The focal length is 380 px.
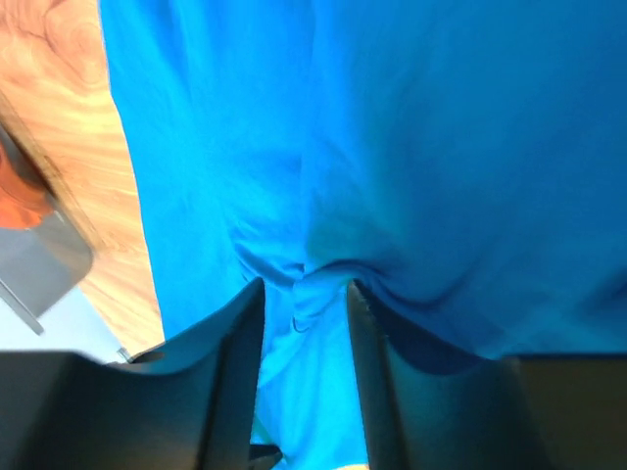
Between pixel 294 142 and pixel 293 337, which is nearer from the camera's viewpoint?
pixel 294 142

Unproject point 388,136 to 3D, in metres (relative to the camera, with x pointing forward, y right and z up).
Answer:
(0.109, 0.023, 0.028)

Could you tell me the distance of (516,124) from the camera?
8.8 centimetres

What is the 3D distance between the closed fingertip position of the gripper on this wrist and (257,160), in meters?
0.053

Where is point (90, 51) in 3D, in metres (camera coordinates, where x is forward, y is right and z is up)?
(0.190, -0.111, 0.092)

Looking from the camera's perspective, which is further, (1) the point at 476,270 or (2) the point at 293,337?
(2) the point at 293,337

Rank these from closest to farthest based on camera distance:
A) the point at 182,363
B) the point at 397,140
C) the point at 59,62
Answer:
the point at 182,363 → the point at 397,140 → the point at 59,62

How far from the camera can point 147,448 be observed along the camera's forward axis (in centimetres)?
4.8

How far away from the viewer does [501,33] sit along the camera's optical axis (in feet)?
0.262

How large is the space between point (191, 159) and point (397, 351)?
0.465ft

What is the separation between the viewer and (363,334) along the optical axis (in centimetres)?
10.2

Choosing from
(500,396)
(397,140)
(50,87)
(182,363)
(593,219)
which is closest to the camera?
(500,396)

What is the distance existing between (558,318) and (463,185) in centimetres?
4.6

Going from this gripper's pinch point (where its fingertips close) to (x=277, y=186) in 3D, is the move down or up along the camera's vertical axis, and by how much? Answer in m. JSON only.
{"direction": "up", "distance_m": 0.039}

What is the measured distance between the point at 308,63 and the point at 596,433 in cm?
11.0

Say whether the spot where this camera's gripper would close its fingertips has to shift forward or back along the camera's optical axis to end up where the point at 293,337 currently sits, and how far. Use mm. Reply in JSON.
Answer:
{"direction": "forward", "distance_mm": 59}

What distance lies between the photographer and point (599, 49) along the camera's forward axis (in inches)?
2.85

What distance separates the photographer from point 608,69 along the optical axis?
0.073m

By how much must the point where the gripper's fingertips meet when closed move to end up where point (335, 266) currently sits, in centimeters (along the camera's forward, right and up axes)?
(0.3, 1.2, 0.7)

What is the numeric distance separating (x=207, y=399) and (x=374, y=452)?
4.8cm

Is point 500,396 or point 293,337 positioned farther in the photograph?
point 293,337

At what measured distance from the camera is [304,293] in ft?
0.562

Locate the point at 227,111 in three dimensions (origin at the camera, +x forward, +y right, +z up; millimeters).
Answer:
(146, -31, 47)

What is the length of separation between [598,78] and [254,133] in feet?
0.344

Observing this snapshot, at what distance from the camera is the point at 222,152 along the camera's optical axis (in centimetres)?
16.1

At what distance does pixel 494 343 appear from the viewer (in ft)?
0.408

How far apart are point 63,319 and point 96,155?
569 millimetres
